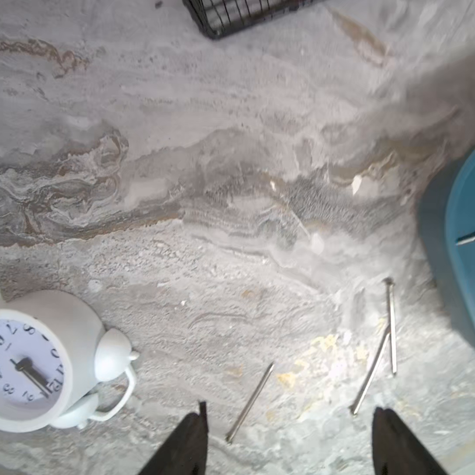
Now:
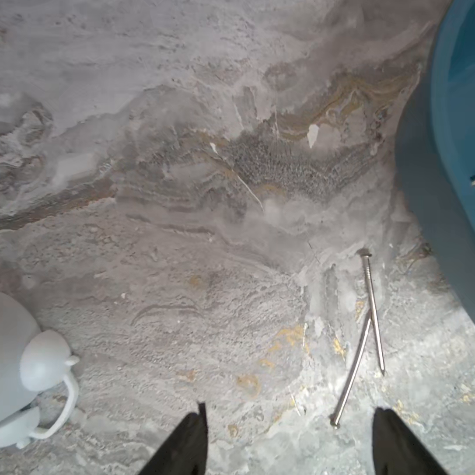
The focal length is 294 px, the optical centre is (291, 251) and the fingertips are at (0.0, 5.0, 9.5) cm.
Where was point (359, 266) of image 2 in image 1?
[383, 291]
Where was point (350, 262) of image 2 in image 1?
[377, 287]
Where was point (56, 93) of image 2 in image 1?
[133, 123]
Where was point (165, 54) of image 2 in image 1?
[236, 102]
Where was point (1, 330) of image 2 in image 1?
[77, 328]
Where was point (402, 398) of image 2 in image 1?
[406, 395]
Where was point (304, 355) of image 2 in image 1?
[333, 359]
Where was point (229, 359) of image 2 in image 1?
[272, 359]
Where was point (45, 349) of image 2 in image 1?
[114, 345]
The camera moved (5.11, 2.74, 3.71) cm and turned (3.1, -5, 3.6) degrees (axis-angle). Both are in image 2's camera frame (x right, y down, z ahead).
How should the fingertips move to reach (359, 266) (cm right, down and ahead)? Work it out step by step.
In image 1: (383, 291)
Lens distortion: small
Without the rotation = (383, 291) rotated by (-3.1, 5, -3.6) degrees = (416, 302)
Shift in x = 416 - 359 = 57 px
Pixels from centre = 416 - 291 = 125 px
Depth = (focal length * move right - pixels from centre * move ahead) / shift = (294 * 5.11 - 125 * 3.71) / 57 = (1502.34 - 463.75) / 57 = 1038.59 / 57 = 18.2 cm
Right of the camera = (x - centre x) * depth / focal length = (359 - 291) * 18.2 / 294 = 4.2 cm
Down from the camera = (y - centre y) * depth / focal length = (266 - 251) * 18.2 / 294 = 0.9 cm
From the fingertips = (right, down, depth) - fingertips = (4.2, 0.9, 18.2) - (0.0, 5.0, 9.5) = (4.2, -4.1, 8.7) cm
Is that point where the fingertips would close? no
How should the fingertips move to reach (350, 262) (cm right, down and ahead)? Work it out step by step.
In image 1: (377, 287)
Lens distortion: small
Without the rotation = (377, 287) rotated by (-3.1, 5, -3.6) degrees = (409, 298)
Shift in x = 409 - 350 = 59 px
Pixels from centre = 409 - 291 = 118 px
Depth = (focal length * move right - pixels from centre * move ahead) / shift = (294 * 5.11 - 118 * 3.71) / 59 = (1502.34 - 437.78) / 59 = 1064.56 / 59 = 18.0 cm
Right of the camera = (x - centre x) * depth / focal length = (350 - 291) * 18.0 / 294 = 3.6 cm
Down from the camera = (y - centre y) * depth / focal length = (262 - 251) * 18.0 / 294 = 0.7 cm
From the fingertips = (right, down, depth) - fingertips = (3.6, 0.7, 18.0) - (0.0, 5.0, 9.5) = (3.6, -4.3, 8.5) cm
Is that point where the fingertips would close? no
